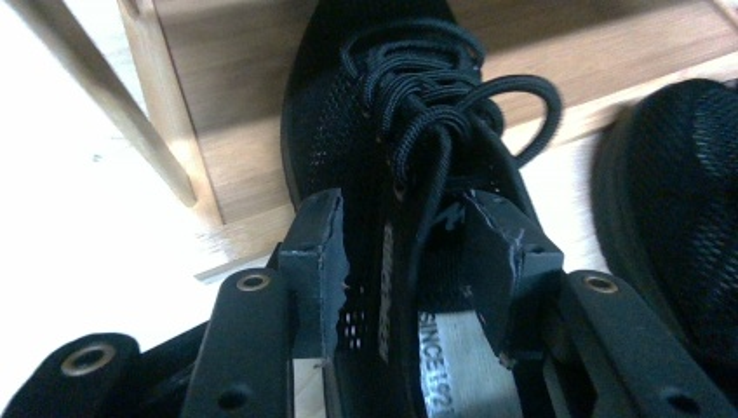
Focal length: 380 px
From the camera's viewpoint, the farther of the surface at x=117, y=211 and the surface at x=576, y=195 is the surface at x=576, y=195.
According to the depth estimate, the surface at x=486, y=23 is 11.1 inches from the camera.
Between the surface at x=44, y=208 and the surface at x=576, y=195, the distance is 11.9 inches.
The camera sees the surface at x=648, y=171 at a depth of 8.1 inches.
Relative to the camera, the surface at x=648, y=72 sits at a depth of 11.1 inches.
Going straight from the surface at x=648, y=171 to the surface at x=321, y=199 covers 7.9 inches.
